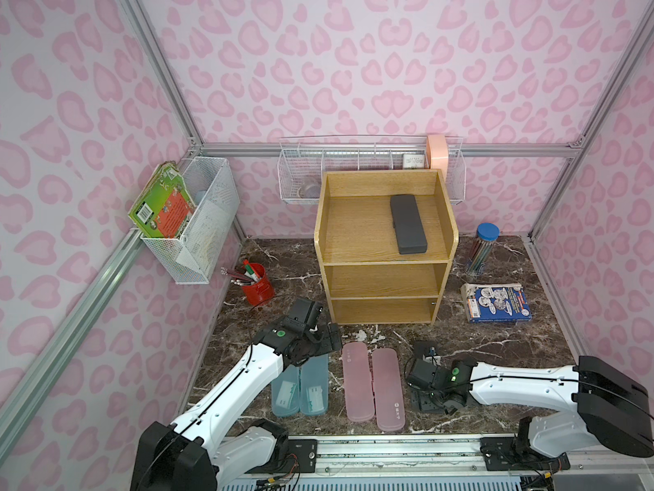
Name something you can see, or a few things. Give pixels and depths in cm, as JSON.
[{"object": "wooden three-tier shelf", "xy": [369, 282], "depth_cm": 88.6}, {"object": "blue-lid pencil tube", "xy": [488, 233], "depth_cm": 96.4}, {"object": "blue white box", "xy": [482, 302], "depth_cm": 100.1}]
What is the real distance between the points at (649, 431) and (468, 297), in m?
0.593
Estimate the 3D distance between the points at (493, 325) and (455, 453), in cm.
39.9
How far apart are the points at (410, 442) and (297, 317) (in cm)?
45.1
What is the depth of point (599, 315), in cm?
93.6
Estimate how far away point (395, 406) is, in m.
0.809
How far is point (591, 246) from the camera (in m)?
0.975
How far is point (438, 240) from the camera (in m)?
0.779
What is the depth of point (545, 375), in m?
0.494
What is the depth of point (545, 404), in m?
0.488
